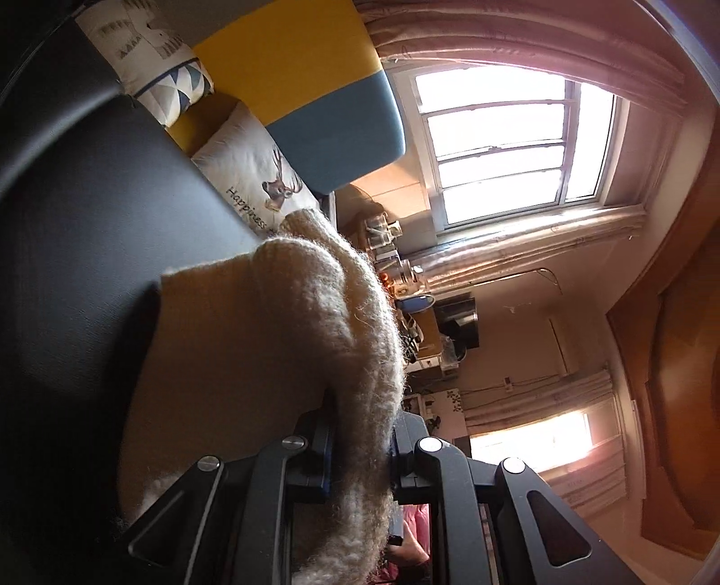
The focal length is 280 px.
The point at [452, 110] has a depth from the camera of 1.0 m.
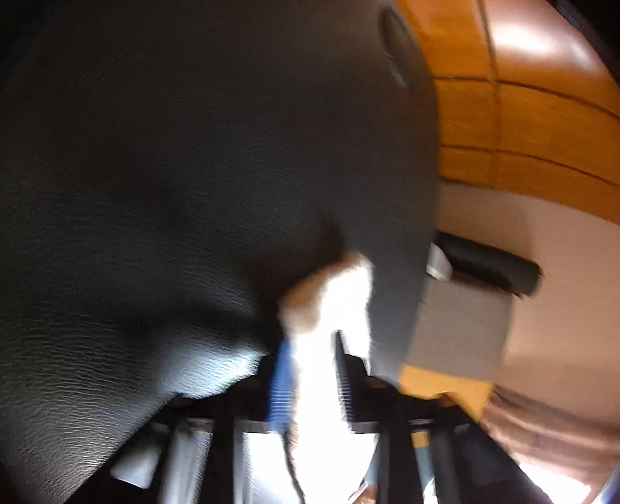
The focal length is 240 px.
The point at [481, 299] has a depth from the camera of 0.8 m.
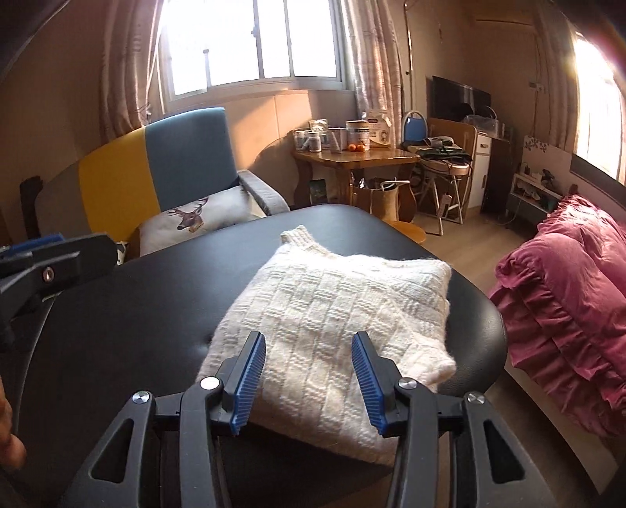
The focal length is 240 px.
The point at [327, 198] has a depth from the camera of 1.4 m.
